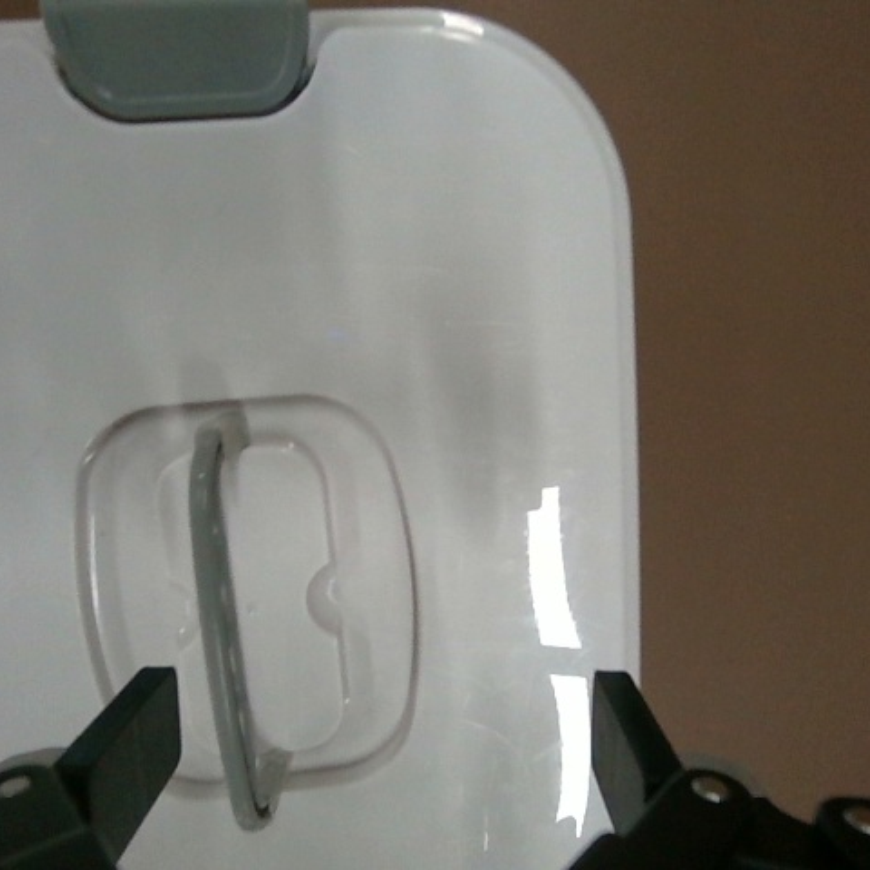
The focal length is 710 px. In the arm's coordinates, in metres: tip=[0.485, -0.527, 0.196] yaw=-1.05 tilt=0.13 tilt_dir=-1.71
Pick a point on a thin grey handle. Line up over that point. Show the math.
Thin grey handle: pixel (256, 769)
Going straight down, the gripper lands at: (379, 617)
Offset right in the image ≈ -0.040 m
Offset up in the image ≈ -0.049 m
Image right, in the arm's axes = (cos(yaw), sin(yaw)) = (cos(-1.05), sin(-1.05)) = (0.498, -0.867)
Image up, in the arm's axes = (-sin(yaw), cos(yaw)) = (0.867, 0.498)
Move = offset right × image right + offset up × image up = -0.040 × (0.498, -0.867) + (-0.049) × (0.867, 0.498) = (-0.062, 0.010) m
Goal = tip + move = (0.485, -0.527) + (-0.062, 0.010) = (0.423, -0.517) m
Length of the move = √((-0.062)² + 0.010²) = 0.063 m
Lined up already (within 0.02 m)? 0.063 ≥ 0.02, so no
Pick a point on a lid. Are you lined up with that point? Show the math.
Lid: pixel (269, 388)
Going straight down, the gripper lands at: (379, 617)
Offset right in the image ≈ -0.029 m
Offset up in the image ≈ 0.071 m
Image right, in the arm's axes = (cos(yaw), sin(yaw)) = (cos(-1.05), sin(-1.05)) = (0.498, -0.867)
Image up, in the arm's axes = (-sin(yaw), cos(yaw)) = (0.867, 0.498)
Move = offset right × image right + offset up × image up = -0.029 × (0.498, -0.867) + 0.071 × (0.867, 0.498) = (0.047, 0.061) m
Goal = tip + move = (0.485, -0.527) + (0.047, 0.061) = (0.532, -0.466) m
Length of the move = √(0.047² + 0.061²) = 0.077 m
Lined up (within 0.02 m)? 0.077 ≥ 0.02, so no
